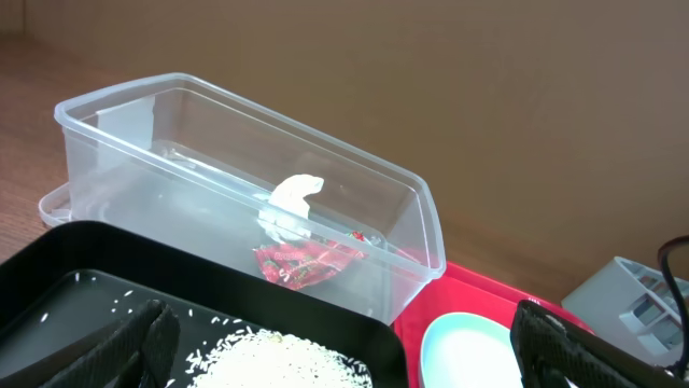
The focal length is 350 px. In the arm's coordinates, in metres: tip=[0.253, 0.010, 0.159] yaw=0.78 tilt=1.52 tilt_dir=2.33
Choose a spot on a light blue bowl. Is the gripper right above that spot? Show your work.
Light blue bowl: pixel (467, 355)
Spot straight below the gripper: below the picture
Offset right in the picture ≈ 0.205 m
Offset up in the picture ≈ 0.159 m
Picture right, in the arm's axes = (cos(yaw), sin(yaw)) = (cos(0.78), sin(0.78)) = (0.711, 0.703)
Picture up, in the arm's axes = (-sin(yaw), cos(yaw)) = (-0.703, 0.711)
Move = offset right · picture right + offset up · picture up = 0.205 · (0.711, 0.703) + 0.159 · (-0.703, 0.711) = (0.034, 0.257) m
Target = tip + move = (0.253, 0.010) + (0.034, 0.257) = (0.287, 0.267) m
Distance to move = √(0.034² + 0.257²) = 0.259 m
Lined up (within 0.02 m)? 0.259 ≥ 0.02, so no
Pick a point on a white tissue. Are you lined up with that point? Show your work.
White tissue: pixel (303, 184)
Spot straight below the gripper: below the picture
Offset right in the picture ≈ -0.002 m
Offset up in the picture ≈ 0.271 m
Picture right, in the arm's axes = (cos(yaw), sin(yaw)) = (cos(0.78), sin(0.78)) = (0.711, 0.703)
Picture up, in the arm's axes = (-sin(yaw), cos(yaw)) = (-0.703, 0.711)
Move = offset right · picture right + offset up · picture up = -0.002 · (0.711, 0.703) + 0.271 · (-0.703, 0.711) = (-0.192, 0.191) m
Target = tip + move = (0.253, 0.010) + (-0.192, 0.191) = (0.061, 0.201) m
Distance to move = √((-0.192)² + 0.191²) = 0.271 m
Lined up (within 0.02 m)? 0.271 ≥ 0.02, so no
